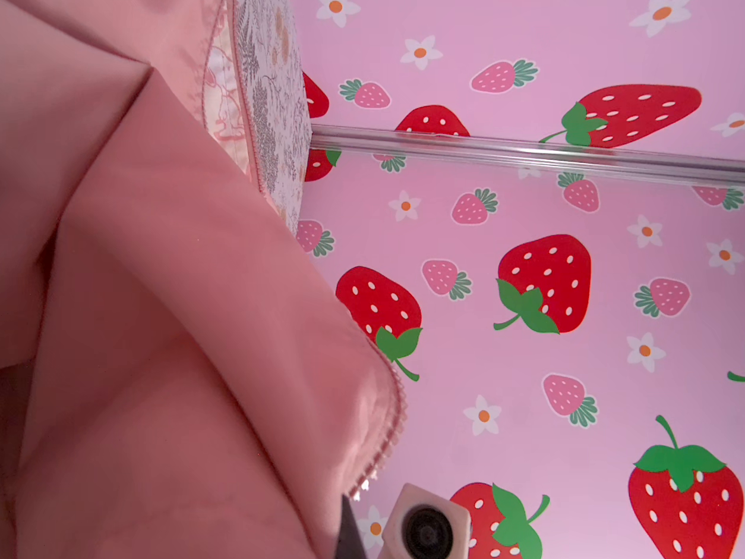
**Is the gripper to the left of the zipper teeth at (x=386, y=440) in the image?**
yep

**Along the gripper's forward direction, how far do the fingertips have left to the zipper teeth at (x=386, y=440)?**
0.019 m

